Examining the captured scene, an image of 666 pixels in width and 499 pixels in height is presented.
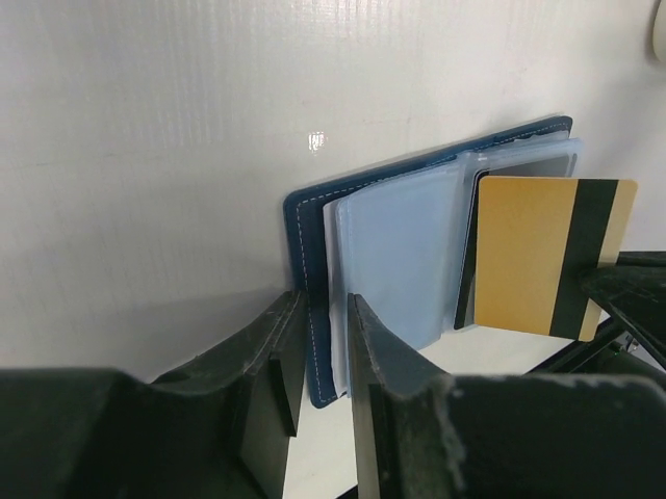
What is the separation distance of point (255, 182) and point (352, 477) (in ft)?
0.646

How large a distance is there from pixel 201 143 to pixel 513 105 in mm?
139

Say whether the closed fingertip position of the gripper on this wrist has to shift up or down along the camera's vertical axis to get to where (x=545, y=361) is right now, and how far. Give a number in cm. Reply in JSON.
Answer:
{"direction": "down", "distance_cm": 7.8}

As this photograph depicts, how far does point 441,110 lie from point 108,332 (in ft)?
0.454

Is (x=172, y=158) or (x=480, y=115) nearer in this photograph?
(x=172, y=158)

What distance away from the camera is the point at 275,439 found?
88mm

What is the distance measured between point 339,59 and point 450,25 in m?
0.047

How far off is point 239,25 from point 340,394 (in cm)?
15.4

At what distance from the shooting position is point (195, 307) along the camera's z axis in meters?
0.132

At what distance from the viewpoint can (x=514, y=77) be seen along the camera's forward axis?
0.172 metres

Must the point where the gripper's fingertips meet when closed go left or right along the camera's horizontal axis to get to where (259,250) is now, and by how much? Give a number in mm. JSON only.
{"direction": "left", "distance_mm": 21}

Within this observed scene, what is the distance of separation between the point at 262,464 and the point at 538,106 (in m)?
0.192

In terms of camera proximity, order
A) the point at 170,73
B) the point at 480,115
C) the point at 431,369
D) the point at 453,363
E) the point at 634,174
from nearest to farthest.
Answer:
the point at 431,369 < the point at 170,73 < the point at 480,115 < the point at 453,363 < the point at 634,174

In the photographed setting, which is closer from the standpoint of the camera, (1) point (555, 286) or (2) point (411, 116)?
(2) point (411, 116)

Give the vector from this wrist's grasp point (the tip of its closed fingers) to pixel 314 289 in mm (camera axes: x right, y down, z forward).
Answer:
(-4, -3, 5)

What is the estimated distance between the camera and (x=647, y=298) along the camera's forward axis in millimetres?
161

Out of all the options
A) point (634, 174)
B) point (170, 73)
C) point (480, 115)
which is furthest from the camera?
point (634, 174)

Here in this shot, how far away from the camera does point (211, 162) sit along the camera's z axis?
0.378 ft

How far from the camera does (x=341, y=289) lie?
6.15 inches

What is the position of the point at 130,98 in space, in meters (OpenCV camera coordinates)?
(-0.050, -0.037, 0.097)

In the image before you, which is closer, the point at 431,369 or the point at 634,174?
the point at 431,369

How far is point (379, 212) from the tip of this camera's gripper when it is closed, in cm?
3.7

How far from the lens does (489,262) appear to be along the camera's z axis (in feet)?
0.614

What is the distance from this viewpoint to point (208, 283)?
0.131 metres

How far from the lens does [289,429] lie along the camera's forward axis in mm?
114

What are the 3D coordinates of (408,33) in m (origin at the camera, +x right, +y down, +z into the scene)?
(0.023, -0.073, 0.133)

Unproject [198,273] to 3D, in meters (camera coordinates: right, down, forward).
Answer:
(-0.044, 0.006, 0.127)
